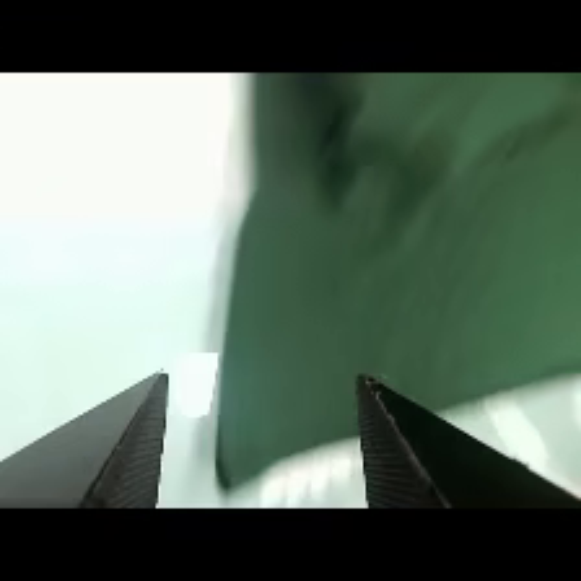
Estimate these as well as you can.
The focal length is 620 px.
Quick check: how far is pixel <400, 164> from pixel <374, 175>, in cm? About 1.6 cm.
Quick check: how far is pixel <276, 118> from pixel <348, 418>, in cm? About 18.7 cm.
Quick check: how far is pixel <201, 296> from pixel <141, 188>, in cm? About 5.8 cm.
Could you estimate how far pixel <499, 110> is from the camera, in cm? About 32.9 cm.
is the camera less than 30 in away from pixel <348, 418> Yes.
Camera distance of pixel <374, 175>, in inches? About 12.0 in.
